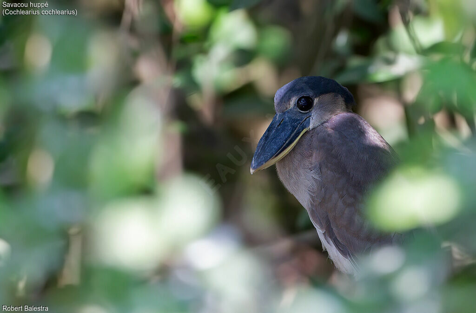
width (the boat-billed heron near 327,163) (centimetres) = 19.7
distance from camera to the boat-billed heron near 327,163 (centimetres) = 95.1
